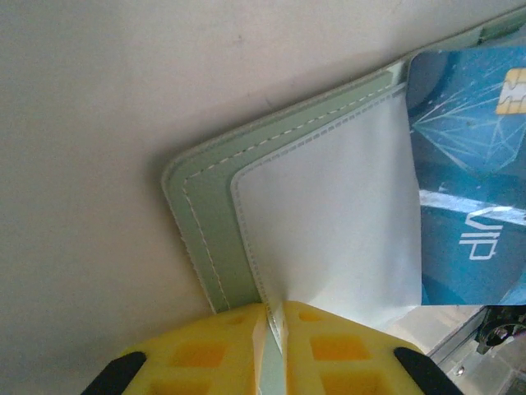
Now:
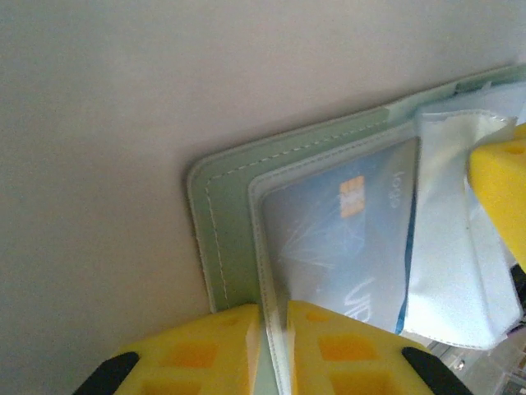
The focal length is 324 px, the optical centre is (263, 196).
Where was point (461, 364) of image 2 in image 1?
[461, 370]
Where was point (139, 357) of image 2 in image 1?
on the gripper
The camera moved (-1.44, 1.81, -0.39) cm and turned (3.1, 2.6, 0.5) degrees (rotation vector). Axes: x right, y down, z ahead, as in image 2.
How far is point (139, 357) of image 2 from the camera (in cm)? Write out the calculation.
Match in image 1: it moves with the camera, so can't triangulate
Depth: about 6.2 cm
